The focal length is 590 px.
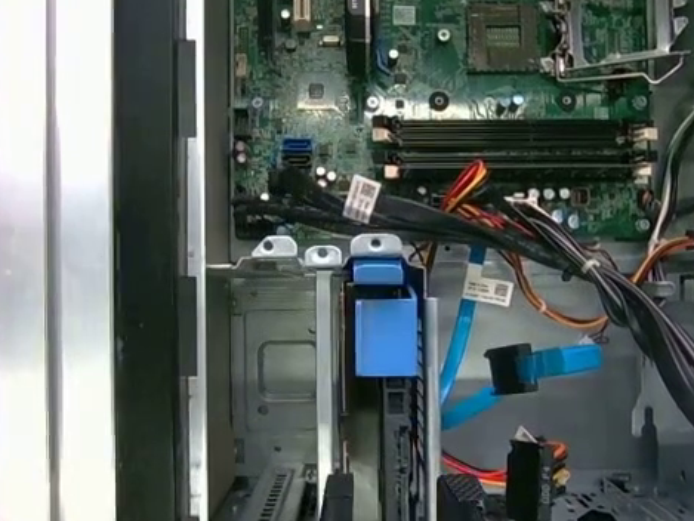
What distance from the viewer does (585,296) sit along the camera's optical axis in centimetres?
34.5

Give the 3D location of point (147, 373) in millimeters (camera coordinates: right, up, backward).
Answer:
(-61, -35, -181)

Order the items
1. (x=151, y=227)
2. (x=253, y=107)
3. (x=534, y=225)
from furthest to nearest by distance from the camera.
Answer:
(x=253, y=107)
(x=534, y=225)
(x=151, y=227)

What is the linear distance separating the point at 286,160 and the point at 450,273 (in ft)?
0.38

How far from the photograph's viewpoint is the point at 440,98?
342 mm

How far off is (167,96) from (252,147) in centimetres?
15.7

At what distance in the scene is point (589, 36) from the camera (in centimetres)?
34.2

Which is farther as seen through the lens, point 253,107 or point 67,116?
point 67,116

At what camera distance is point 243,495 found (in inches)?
12.51

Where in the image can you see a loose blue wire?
(531, 363)

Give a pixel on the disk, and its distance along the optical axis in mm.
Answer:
(385, 403), 201 mm

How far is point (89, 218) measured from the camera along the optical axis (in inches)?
14.21

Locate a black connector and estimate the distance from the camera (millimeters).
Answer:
(529, 474), 174 millimeters

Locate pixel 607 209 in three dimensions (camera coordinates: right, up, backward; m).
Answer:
(0.152, 0.030, -0.339)

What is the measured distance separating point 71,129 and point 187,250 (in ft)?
0.73

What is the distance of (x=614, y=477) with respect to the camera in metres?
0.34

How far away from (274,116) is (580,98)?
0.587 ft

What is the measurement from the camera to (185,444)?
185 millimetres

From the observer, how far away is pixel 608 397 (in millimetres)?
349

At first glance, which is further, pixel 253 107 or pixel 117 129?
pixel 253 107
